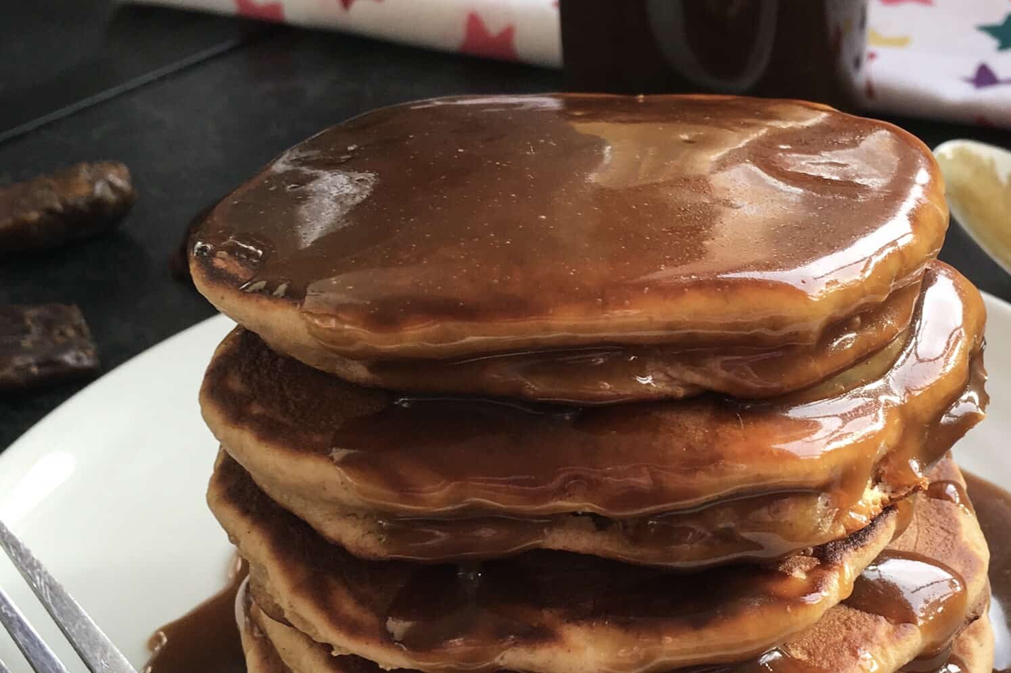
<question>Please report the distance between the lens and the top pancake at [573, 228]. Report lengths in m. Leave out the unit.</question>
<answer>0.32</answer>
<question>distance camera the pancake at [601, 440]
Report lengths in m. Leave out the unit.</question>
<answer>0.31</answer>
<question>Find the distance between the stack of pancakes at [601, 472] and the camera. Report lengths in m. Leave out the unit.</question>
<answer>0.31</answer>
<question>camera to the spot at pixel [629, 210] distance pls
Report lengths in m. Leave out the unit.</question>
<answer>0.32</answer>
